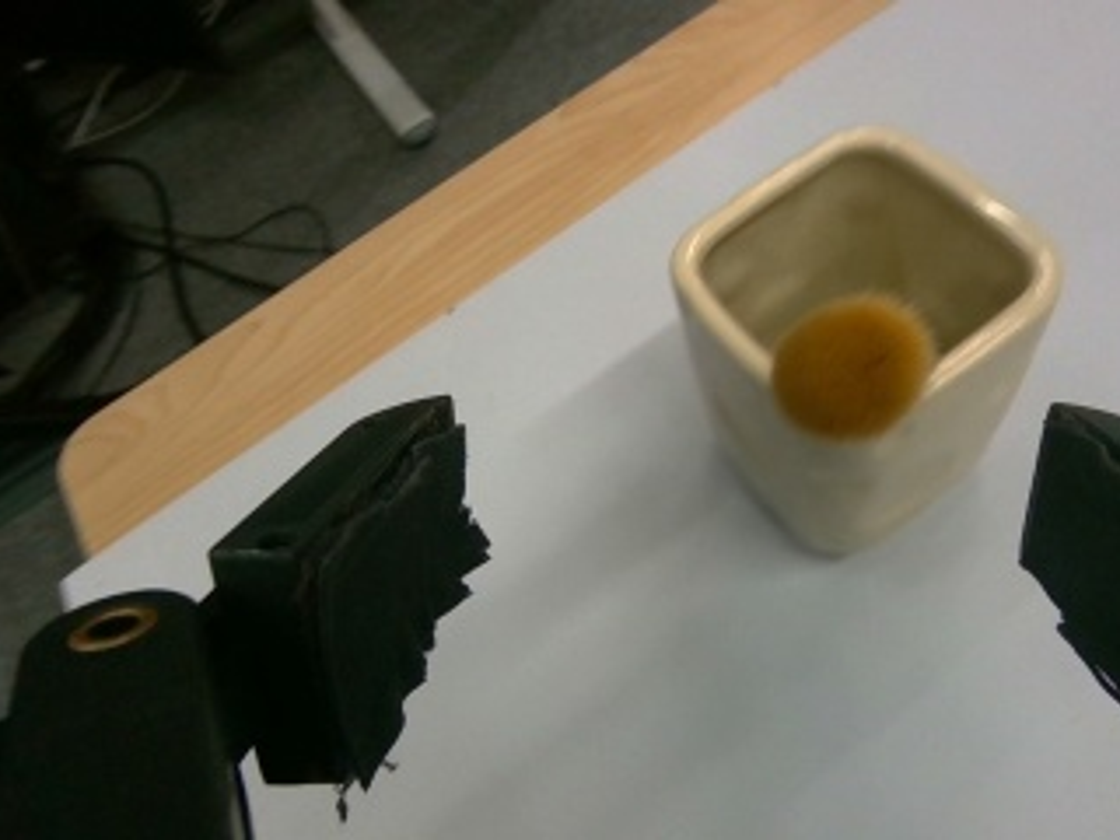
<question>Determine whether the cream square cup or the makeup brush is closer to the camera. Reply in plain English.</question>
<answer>the makeup brush</answer>
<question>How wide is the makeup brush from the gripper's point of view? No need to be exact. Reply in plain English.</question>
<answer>3 cm wide.</answer>
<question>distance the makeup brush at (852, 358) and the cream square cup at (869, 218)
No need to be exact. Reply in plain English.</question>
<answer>Close to 13 cm.</answer>
